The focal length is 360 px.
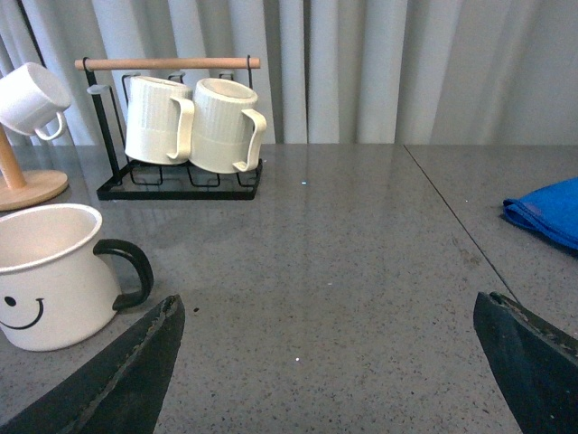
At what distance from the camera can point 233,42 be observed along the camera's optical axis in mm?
650

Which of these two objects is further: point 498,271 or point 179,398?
point 498,271

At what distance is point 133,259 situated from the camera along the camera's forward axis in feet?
0.913

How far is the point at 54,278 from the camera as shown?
0.809 feet

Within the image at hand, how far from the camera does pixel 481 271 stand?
0.363m

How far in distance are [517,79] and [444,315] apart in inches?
24.07

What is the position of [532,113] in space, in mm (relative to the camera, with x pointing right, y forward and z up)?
(489, 717, 217)

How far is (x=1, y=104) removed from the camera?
0.455 metres

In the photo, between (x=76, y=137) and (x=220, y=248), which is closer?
(x=220, y=248)

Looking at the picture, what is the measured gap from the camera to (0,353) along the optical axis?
280mm

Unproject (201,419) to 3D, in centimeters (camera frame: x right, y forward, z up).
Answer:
(-5.7, 23.3, -13.0)

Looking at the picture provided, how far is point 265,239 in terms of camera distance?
0.421m

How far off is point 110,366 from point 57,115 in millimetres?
535

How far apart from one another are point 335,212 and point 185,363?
27.4 centimetres

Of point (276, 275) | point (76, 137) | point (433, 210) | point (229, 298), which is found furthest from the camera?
point (76, 137)

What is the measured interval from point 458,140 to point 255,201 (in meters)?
0.492

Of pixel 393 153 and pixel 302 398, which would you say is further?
pixel 393 153

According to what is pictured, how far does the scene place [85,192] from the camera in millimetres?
546

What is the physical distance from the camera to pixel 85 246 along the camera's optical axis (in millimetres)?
259

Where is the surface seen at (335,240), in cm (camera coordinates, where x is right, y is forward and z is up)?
(5.3, 41.5, -2.2)

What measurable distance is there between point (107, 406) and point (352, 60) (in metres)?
0.710

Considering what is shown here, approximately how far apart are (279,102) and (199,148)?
12.41 inches

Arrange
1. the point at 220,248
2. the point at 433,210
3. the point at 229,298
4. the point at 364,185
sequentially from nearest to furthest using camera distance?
1. the point at 229,298
2. the point at 220,248
3. the point at 433,210
4. the point at 364,185
